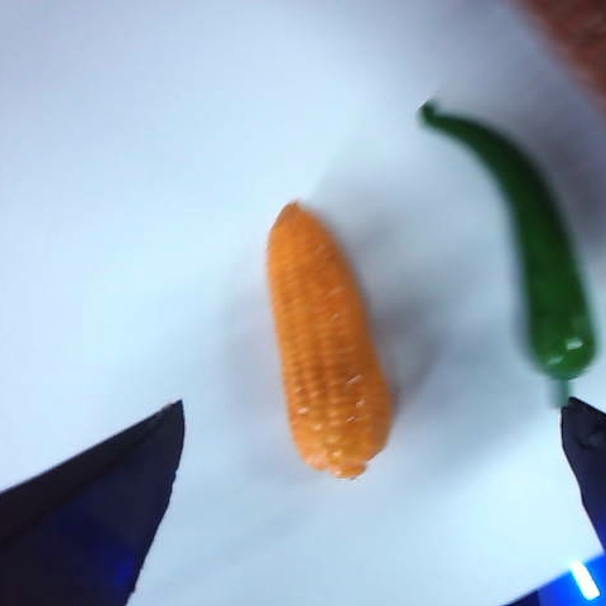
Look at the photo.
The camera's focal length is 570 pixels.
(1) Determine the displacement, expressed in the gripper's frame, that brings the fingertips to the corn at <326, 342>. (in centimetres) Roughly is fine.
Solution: left 2 / down 3 / forward 12
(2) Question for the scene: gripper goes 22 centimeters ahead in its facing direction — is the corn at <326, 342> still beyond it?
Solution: no
